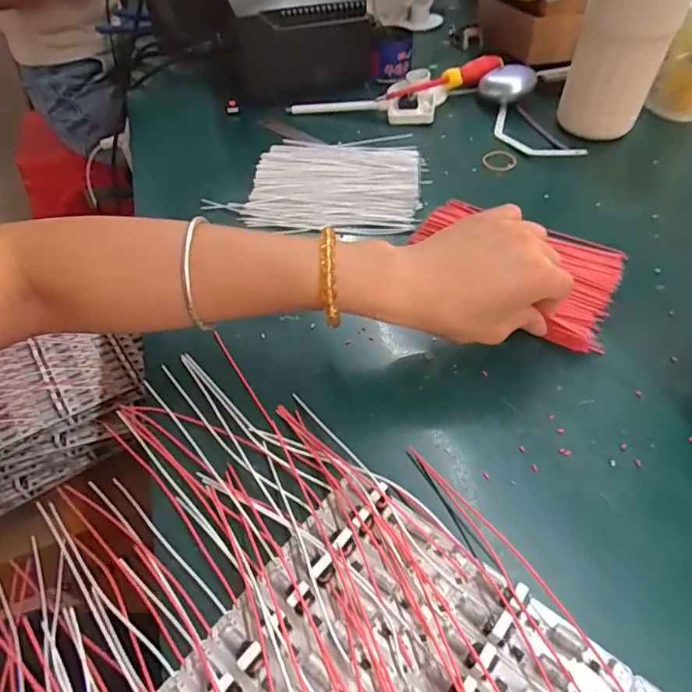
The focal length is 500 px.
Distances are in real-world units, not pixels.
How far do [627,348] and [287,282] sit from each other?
221 millimetres

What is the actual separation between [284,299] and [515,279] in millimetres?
124

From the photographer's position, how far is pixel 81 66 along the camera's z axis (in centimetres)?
90.9

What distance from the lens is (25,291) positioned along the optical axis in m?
0.256

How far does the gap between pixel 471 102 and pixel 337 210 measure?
0.719 feet

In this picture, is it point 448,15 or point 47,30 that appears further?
point 47,30

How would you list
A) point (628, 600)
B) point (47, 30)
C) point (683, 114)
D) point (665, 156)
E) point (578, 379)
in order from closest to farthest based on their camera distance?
point (628, 600) < point (578, 379) < point (683, 114) < point (665, 156) < point (47, 30)

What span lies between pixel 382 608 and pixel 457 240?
190 mm

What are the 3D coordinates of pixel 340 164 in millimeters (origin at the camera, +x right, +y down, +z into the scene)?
(-5, -159, 440)

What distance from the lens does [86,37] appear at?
2.902 ft

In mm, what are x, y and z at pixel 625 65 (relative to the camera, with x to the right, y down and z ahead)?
(233, -234, 418)

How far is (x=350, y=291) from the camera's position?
0.266 metres

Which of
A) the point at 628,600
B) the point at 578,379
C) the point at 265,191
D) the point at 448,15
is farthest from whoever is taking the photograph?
the point at 448,15

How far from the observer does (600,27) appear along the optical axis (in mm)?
409

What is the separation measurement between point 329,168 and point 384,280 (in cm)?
21.2

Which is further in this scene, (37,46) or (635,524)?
(37,46)

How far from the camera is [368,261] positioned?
0.880 feet

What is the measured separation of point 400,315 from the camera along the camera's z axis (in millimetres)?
276

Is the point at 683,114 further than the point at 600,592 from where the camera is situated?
Yes

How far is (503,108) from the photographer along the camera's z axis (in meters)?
0.501

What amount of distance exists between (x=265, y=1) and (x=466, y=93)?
0.708ft

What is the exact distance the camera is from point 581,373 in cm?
31.1

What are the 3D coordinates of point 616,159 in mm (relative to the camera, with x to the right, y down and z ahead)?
(288, -199, 534)
